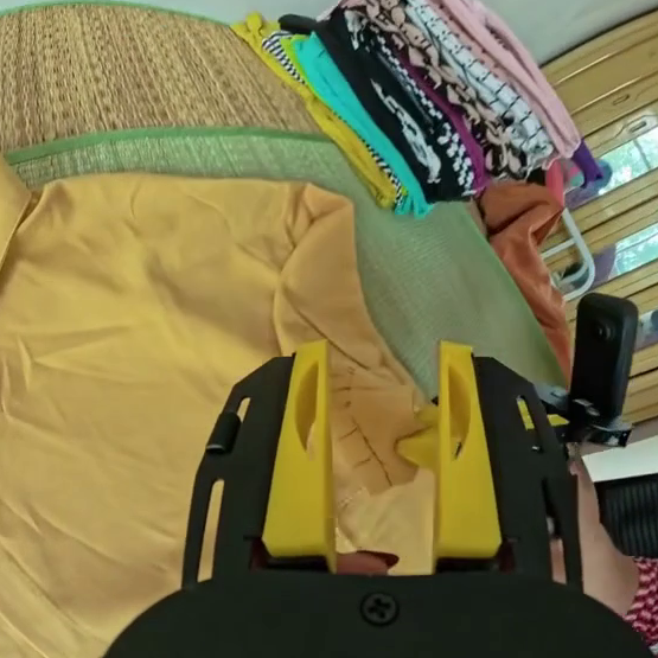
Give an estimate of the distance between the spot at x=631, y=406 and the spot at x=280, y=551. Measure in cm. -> 212.7 centimeters
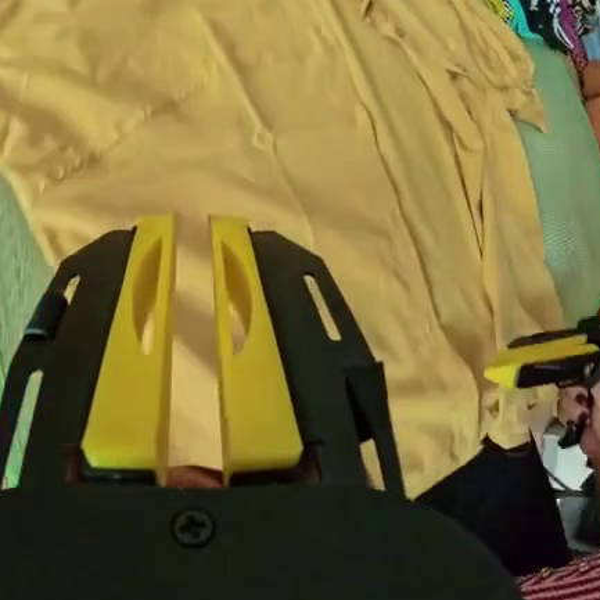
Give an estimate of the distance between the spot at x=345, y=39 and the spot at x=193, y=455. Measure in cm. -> 41.4 centimeters
